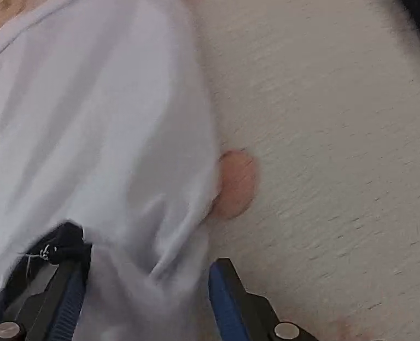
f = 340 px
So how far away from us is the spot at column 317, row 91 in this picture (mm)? I'd estimate 164 mm.
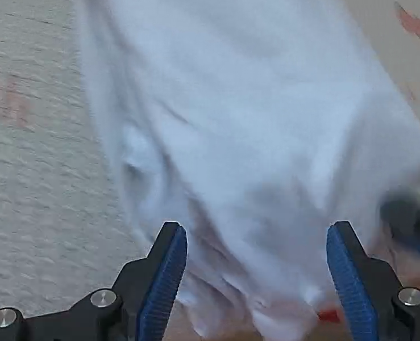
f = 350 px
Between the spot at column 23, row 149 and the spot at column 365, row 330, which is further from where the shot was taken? I think the spot at column 23, row 149.
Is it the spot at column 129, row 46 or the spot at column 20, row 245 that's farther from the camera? Probably the spot at column 129, row 46.
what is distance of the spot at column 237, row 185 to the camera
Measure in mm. The camera is 146 mm from the spot at column 237, row 185.
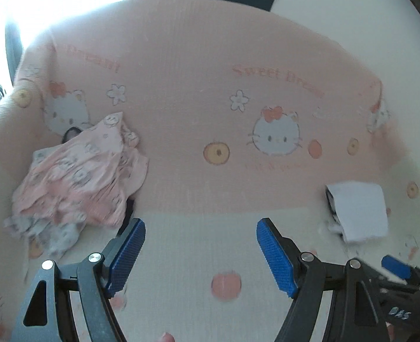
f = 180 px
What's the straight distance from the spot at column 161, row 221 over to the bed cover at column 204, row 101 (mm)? Somewhere around 308 mm.
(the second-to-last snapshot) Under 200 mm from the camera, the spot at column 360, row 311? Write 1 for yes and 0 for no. 1
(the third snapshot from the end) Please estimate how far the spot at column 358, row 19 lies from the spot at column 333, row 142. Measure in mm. Roughly 84 mm.
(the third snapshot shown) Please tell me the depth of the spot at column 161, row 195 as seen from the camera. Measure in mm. Estimated at 382 mm.
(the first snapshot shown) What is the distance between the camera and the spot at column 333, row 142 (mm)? 151 mm from the camera.
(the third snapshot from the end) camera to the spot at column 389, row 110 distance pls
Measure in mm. The spot at column 389, row 110 sits about 146 mm away.
